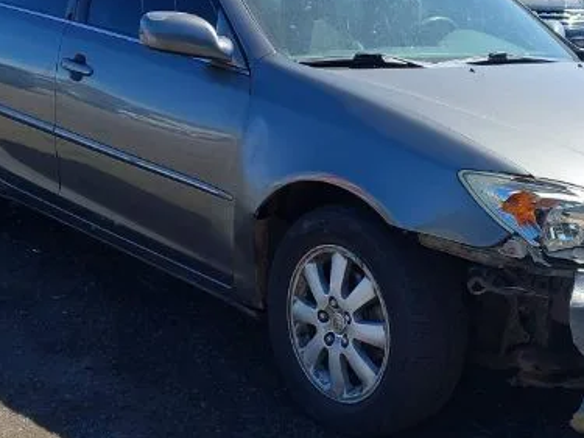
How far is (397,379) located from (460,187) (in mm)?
621

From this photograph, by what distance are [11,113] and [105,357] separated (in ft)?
4.75

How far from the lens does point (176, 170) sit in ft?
13.0

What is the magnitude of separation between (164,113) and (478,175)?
144 cm

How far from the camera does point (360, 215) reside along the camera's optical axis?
3294mm

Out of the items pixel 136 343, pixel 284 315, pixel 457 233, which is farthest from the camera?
pixel 136 343

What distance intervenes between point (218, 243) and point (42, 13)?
5.57 ft

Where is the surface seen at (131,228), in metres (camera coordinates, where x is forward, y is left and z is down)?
(4.30, 0.64, 0.04)

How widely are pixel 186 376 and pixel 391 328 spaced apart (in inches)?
43.2

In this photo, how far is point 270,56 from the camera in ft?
12.2

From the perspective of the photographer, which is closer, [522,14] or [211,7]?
[211,7]

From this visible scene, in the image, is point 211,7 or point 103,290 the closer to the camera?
point 211,7

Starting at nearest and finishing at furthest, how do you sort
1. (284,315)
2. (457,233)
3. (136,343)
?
1. (457,233)
2. (284,315)
3. (136,343)

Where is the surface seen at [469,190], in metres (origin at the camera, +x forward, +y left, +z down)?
(3.01, -0.52, -0.08)

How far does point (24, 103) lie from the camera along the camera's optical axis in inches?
193

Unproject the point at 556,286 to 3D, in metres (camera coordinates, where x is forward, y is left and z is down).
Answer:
(2.91, -0.75, 0.19)

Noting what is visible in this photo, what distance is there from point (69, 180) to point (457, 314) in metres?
2.15

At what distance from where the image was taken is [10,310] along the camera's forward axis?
4.65 m

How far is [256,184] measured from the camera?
11.8ft

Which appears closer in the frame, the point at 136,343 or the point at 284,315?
the point at 284,315

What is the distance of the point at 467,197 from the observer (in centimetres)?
300

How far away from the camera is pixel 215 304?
4.74m

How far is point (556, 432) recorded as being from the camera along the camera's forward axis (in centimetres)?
352
